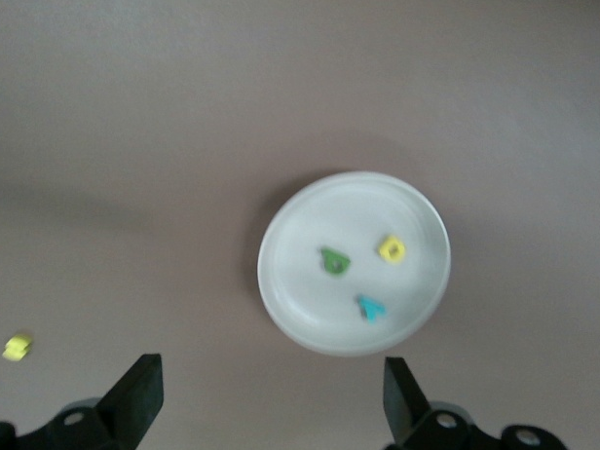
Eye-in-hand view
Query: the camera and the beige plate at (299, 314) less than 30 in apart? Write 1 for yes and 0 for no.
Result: 1
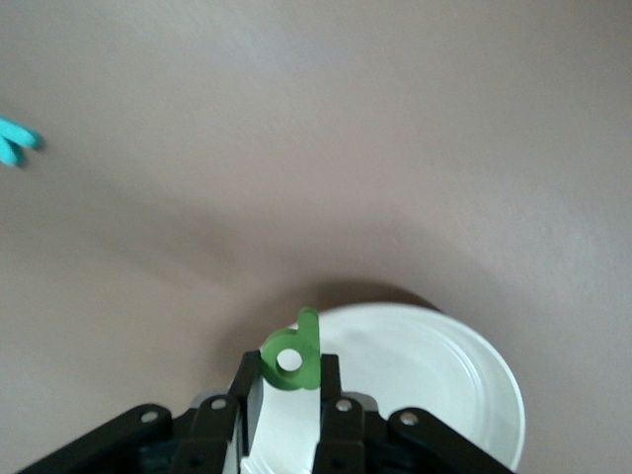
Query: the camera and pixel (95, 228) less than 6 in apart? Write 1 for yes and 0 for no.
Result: 0
